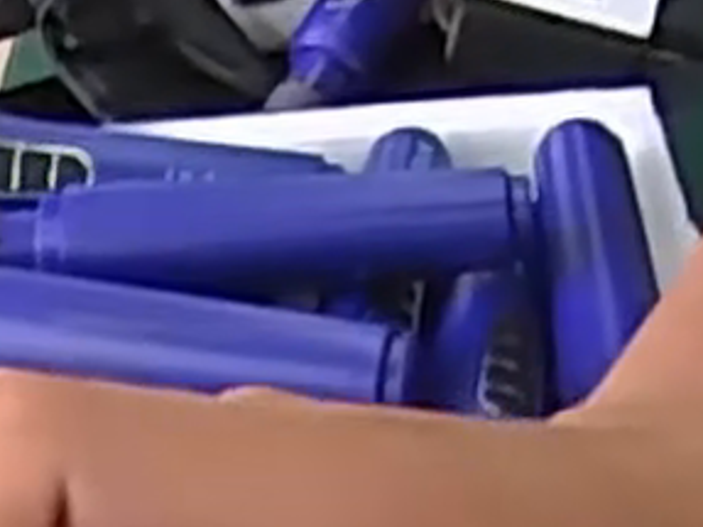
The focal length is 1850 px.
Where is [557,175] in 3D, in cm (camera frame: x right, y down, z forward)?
(6.9, -3.0, 63.8)

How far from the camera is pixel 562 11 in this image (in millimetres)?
754

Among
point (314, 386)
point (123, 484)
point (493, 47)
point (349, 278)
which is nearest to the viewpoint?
point (123, 484)

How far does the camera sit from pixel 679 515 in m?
0.246

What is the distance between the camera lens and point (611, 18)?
2.481 ft

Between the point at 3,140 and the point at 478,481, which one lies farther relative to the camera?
the point at 3,140

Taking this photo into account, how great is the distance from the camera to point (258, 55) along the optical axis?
78.9cm

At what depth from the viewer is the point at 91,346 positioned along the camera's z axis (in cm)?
53.6

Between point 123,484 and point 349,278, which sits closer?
point 123,484

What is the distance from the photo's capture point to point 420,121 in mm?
690

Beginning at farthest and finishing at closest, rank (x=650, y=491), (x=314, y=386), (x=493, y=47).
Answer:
1. (x=493, y=47)
2. (x=314, y=386)
3. (x=650, y=491)

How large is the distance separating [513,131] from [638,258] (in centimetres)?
11.5

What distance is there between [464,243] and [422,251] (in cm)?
1.3

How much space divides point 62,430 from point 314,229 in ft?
1.238

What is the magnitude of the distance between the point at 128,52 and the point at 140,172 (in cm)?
17.1

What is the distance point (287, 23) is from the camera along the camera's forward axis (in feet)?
2.659

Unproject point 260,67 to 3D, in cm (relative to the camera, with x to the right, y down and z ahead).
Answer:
(-3.8, -8.3, 78.3)

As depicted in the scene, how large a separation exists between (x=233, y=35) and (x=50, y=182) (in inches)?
7.66

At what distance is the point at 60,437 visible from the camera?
198 mm

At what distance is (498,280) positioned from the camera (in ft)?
1.886

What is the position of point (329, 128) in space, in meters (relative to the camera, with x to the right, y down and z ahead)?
(-0.008, -0.050, 0.688)

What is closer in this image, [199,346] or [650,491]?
[650,491]

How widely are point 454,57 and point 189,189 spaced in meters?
0.201
